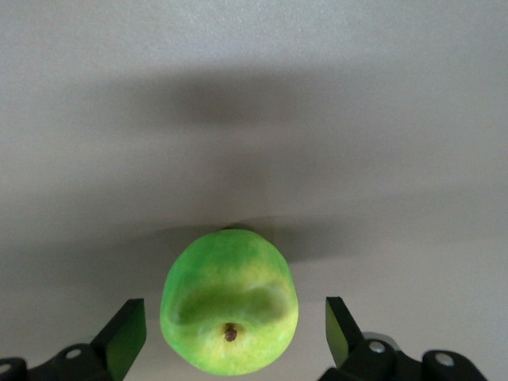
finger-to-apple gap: 0.5 cm.
